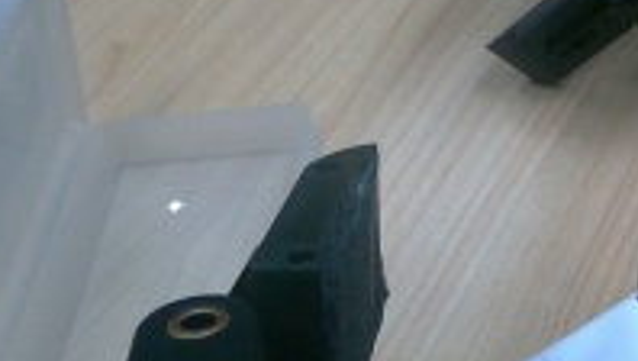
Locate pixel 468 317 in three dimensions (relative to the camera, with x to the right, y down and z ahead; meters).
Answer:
(0.040, 0.036, 0.181)

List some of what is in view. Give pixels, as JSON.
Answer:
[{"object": "open clear plastic box", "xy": [11, 233]}]

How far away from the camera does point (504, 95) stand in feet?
0.74

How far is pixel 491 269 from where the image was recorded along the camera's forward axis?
0.615 feet

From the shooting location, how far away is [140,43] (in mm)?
286

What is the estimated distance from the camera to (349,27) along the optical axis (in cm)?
26.4

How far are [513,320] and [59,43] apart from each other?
13.9 cm

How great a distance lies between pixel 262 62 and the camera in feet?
0.86

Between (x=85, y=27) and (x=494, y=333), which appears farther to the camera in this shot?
(x=85, y=27)

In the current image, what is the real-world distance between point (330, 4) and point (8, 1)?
0.440ft

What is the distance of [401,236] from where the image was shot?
202 mm

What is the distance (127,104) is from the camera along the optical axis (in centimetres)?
26.6

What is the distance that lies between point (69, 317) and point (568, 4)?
168 millimetres

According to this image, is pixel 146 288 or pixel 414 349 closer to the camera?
pixel 414 349

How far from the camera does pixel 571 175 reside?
0.653 ft

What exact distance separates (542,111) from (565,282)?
6.2 centimetres

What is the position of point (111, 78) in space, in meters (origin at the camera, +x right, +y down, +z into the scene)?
(-0.075, -0.038, 0.278)

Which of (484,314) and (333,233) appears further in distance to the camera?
(484,314)
